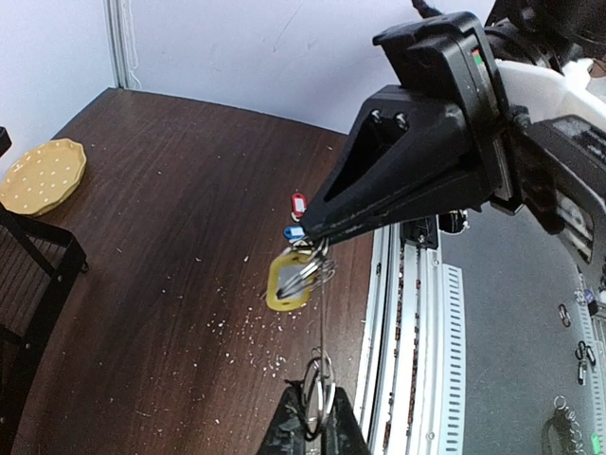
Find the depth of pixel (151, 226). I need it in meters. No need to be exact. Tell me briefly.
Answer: Depth: 0.44 m.
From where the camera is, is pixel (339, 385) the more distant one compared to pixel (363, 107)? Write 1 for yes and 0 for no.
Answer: 1
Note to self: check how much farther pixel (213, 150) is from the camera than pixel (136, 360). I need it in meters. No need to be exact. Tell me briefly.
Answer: About 0.23 m.
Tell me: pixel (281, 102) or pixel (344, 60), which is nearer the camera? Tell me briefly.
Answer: Looks like pixel (344, 60).
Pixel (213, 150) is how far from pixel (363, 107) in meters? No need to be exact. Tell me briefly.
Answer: About 0.47 m.
